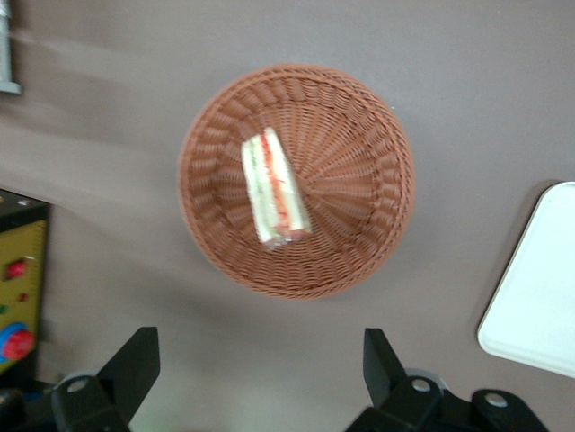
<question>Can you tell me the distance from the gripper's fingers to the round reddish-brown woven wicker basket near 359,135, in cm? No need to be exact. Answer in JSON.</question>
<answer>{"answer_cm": 35}</answer>
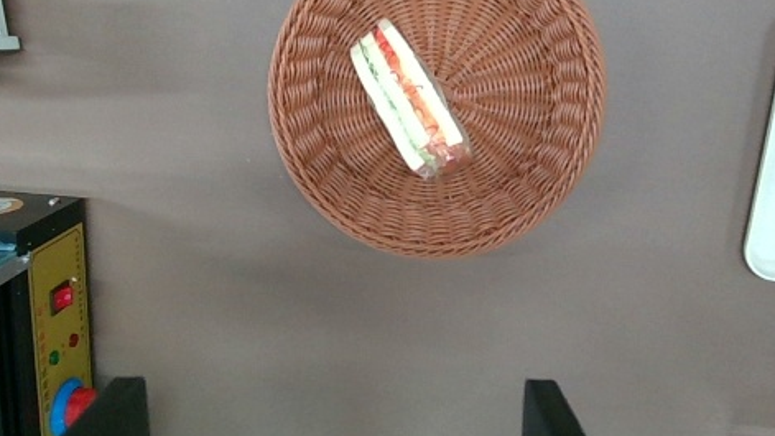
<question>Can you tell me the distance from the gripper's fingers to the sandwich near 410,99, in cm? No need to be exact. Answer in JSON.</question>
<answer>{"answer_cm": 38}</answer>
